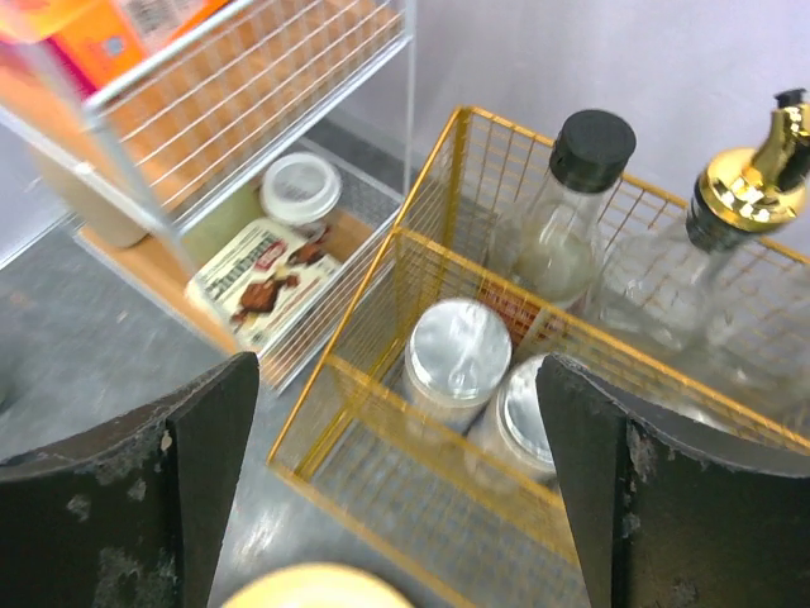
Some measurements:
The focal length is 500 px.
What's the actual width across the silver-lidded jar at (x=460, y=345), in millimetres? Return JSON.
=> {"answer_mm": 53}
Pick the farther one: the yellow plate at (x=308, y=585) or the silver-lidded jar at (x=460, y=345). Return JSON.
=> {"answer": "yellow plate"}
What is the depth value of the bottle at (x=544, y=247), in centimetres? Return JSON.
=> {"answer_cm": 26.2}
